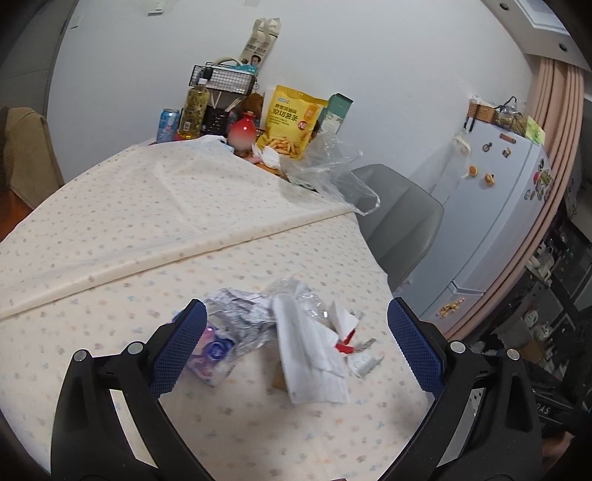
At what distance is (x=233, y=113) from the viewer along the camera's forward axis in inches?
30.69

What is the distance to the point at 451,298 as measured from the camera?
94.3cm

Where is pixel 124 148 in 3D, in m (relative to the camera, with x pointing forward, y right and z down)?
(0.888, -0.914, -0.470)

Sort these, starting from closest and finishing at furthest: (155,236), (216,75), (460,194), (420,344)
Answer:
(420,344) → (155,236) → (216,75) → (460,194)

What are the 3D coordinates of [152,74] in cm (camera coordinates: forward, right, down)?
(71.4, -68.7, -78.2)

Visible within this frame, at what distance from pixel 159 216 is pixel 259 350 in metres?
0.258

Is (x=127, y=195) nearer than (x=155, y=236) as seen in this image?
No

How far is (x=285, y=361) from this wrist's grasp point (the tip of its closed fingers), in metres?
0.064

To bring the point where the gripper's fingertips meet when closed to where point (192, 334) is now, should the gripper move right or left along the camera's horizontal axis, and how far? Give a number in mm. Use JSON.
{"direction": "left", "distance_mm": 46}

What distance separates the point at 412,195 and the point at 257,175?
0.592 m

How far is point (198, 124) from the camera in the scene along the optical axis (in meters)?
0.709

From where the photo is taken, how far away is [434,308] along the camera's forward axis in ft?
3.306

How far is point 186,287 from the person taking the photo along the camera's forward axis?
0.809 feet

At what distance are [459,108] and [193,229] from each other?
1.460m

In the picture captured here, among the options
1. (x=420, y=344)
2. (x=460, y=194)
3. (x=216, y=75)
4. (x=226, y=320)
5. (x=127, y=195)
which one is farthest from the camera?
(x=460, y=194)

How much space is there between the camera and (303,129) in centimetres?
77.2

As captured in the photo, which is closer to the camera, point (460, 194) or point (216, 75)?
point (216, 75)

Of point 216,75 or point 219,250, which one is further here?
point 216,75

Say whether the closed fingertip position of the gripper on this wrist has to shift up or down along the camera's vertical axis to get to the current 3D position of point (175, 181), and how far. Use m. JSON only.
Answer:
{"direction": "up", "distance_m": 0.153}

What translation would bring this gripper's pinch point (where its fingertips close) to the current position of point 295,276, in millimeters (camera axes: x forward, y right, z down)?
(209, -1, 25)

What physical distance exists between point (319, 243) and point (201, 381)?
333mm

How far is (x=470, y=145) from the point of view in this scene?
90.7 cm

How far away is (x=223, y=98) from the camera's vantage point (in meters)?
0.745

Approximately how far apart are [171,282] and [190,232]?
0.098 m

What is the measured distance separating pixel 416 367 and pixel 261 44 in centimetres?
103.3

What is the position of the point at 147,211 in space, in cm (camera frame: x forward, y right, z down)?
(31.8, -24.7, -4.3)

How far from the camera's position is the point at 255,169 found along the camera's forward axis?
1.855 ft
